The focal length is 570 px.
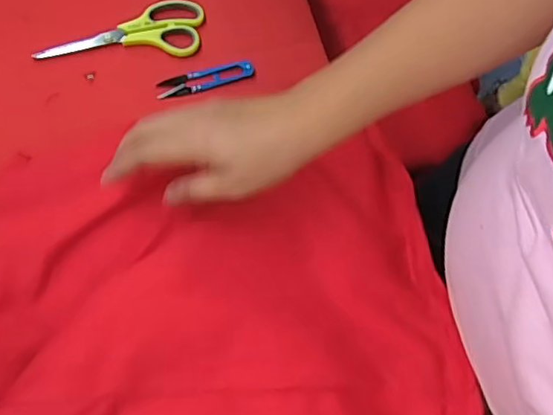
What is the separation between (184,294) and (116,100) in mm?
221

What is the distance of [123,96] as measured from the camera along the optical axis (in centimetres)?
56.9

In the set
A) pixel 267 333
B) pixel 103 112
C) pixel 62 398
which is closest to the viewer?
pixel 62 398

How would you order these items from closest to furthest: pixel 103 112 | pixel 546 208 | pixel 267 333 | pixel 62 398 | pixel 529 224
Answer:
pixel 546 208 → pixel 529 224 → pixel 62 398 → pixel 267 333 → pixel 103 112

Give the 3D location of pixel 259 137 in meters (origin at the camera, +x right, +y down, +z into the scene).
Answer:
(-0.013, -0.053, 0.430)

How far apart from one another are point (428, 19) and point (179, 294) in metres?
0.284

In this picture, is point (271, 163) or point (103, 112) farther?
point (103, 112)

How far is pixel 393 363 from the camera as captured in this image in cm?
49.7

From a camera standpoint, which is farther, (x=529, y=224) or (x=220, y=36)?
(x=220, y=36)

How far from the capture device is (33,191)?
0.502 meters

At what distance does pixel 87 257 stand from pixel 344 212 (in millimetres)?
233

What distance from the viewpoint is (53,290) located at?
1.523 feet

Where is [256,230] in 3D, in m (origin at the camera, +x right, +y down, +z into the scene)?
(-0.019, 0.019, 0.509)

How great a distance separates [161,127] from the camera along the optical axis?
441mm

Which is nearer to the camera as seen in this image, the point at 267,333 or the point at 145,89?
the point at 267,333

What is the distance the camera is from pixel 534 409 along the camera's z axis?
35.1 centimetres

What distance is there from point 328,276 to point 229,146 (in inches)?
6.11

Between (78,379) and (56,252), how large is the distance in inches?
4.19

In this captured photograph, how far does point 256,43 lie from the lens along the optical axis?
2.017 feet

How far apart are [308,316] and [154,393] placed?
0.454 feet

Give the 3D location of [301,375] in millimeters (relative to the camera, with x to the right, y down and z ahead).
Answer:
(17, 128, 470)

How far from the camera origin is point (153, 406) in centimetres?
44.4
